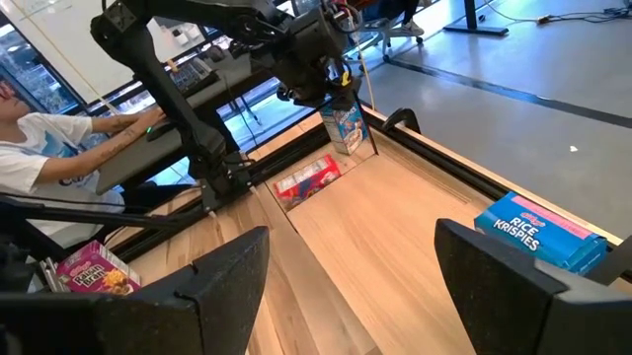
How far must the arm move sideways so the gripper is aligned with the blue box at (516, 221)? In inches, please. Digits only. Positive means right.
5.3
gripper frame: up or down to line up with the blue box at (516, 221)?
down
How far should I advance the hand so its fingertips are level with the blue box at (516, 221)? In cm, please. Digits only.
11.6
